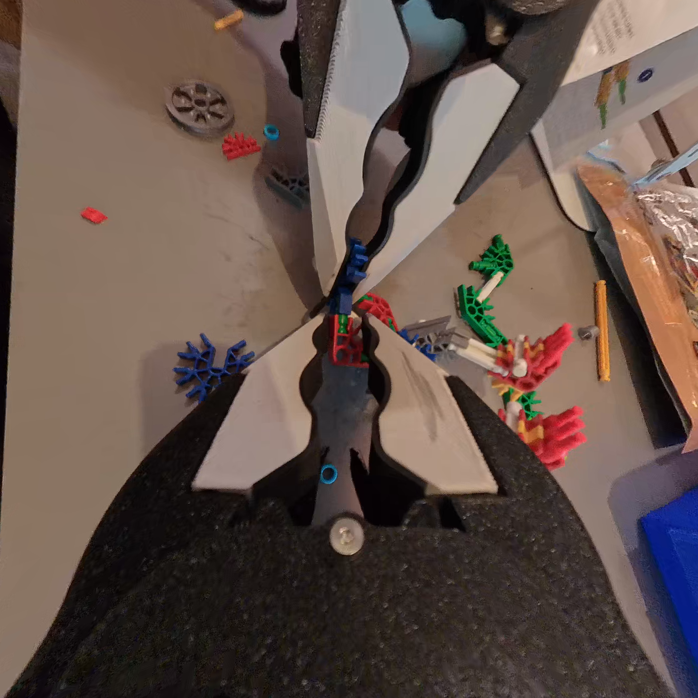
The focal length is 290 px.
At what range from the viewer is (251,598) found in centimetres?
4.4

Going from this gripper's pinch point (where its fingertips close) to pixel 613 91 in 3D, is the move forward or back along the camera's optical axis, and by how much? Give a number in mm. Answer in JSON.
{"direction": "forward", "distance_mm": 42}

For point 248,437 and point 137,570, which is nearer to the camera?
point 137,570

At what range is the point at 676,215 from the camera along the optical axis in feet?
0.975

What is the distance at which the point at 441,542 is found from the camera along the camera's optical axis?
0.051 meters

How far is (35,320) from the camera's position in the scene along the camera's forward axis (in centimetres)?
13.6

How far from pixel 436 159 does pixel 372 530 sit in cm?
12.4

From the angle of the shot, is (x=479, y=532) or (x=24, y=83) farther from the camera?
(x=24, y=83)

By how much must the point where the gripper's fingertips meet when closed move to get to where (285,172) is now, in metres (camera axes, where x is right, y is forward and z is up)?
(-0.041, 0.034, 0.097)

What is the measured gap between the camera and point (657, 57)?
6.99 inches

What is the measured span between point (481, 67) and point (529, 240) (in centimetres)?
17.4

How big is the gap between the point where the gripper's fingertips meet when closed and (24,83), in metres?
0.220

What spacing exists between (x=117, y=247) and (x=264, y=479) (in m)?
0.159

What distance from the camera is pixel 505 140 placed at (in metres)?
0.111

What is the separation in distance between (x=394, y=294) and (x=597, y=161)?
0.273 m

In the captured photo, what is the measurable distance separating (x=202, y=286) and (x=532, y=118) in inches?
6.50

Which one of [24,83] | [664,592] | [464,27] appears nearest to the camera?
[464,27]

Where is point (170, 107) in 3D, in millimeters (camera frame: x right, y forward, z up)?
(-105, 172, 142)

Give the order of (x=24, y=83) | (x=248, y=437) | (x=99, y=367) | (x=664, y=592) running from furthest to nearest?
(x=664, y=592) → (x=24, y=83) → (x=99, y=367) → (x=248, y=437)

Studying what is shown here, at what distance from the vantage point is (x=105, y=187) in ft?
0.520

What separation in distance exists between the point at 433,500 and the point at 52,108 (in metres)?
0.263

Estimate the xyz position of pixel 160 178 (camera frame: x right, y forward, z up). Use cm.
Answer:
(-10.8, 16.8, 9.8)

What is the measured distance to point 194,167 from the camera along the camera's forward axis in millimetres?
175

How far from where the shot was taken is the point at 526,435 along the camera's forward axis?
0.433 ft

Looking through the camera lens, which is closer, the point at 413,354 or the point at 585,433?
the point at 413,354

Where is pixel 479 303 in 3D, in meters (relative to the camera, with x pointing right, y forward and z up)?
(0.089, 0.199, 0.031)

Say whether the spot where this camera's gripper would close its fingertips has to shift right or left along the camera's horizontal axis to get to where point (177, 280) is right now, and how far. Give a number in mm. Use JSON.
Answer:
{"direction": "left", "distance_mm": 92}
